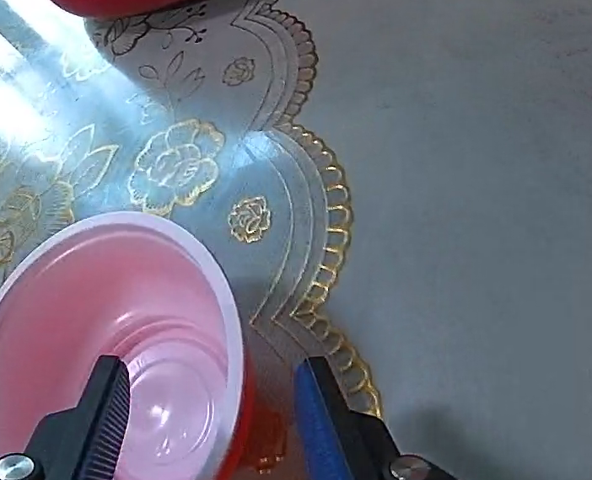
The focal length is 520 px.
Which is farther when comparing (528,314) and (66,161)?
(66,161)

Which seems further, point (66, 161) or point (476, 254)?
point (66, 161)

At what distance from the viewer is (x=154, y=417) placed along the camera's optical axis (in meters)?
0.18

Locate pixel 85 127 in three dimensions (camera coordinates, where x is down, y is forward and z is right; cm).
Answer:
(-7.1, 30.0, -13.0)

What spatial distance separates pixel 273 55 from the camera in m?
0.26

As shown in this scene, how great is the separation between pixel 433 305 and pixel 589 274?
57 mm

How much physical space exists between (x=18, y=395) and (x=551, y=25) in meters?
0.28

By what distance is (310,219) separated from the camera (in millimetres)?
209

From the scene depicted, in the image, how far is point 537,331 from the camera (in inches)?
6.19

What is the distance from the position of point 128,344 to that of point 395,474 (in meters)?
0.14

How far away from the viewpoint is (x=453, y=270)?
0.18 meters

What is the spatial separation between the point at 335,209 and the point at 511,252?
72 mm

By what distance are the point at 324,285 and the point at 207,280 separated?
6.0cm

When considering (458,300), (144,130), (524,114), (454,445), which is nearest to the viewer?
(454,445)

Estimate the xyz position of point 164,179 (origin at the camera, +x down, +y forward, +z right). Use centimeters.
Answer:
(-3.0, 25.1, -6.5)

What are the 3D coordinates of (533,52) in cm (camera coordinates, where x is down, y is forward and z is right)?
(-8.1, 20.4, 10.9)

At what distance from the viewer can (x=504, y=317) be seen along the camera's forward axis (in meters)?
0.16

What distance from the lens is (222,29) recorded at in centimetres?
29.1

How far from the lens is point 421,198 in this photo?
19.5cm

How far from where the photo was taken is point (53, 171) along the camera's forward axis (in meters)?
0.29

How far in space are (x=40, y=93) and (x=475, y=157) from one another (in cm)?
31.5

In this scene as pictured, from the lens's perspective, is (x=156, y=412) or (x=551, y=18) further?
(x=551, y=18)

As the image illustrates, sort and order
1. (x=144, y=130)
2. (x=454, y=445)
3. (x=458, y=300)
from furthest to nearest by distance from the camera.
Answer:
1. (x=144, y=130)
2. (x=458, y=300)
3. (x=454, y=445)
